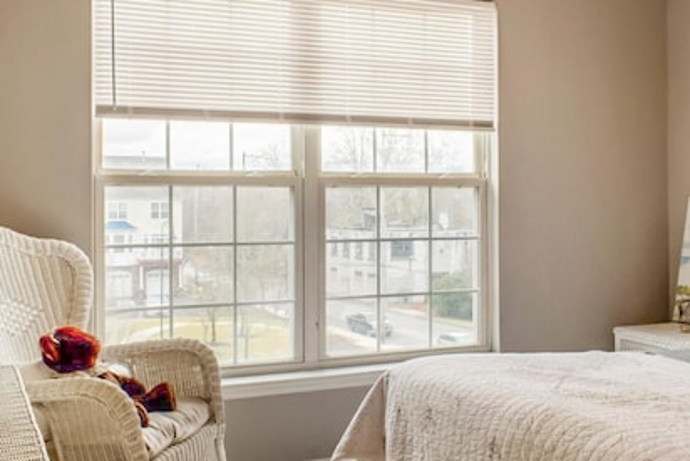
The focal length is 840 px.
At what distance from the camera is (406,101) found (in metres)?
3.88

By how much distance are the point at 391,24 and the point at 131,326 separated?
178cm

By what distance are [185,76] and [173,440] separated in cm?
155

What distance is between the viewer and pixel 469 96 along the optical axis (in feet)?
13.2

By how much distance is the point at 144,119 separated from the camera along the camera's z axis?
11.4ft

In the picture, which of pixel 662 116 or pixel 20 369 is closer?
pixel 20 369

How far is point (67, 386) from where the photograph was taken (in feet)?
7.81

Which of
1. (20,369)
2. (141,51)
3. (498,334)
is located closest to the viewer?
(20,369)

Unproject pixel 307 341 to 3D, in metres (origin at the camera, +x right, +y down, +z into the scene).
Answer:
(-0.17, 0.50, 3.76)

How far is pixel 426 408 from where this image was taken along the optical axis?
98.9 inches

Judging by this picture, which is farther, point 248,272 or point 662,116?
point 662,116

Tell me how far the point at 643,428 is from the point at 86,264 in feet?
6.87

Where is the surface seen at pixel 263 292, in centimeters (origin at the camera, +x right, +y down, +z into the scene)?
(-36, 28, 371)

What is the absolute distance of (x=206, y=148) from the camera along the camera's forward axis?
363 cm

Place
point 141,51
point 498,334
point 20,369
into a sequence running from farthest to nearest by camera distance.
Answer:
point 498,334 → point 141,51 → point 20,369

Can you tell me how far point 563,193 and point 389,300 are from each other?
1057 millimetres

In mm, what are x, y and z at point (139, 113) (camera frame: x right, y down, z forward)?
(-830, -474, 3421)

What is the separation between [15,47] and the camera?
10.6ft

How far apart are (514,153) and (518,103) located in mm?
247

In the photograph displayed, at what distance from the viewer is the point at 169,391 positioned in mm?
2852

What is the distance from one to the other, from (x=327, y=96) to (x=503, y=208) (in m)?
1.03

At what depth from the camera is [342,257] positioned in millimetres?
3835

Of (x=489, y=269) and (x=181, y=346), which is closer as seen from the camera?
(x=181, y=346)
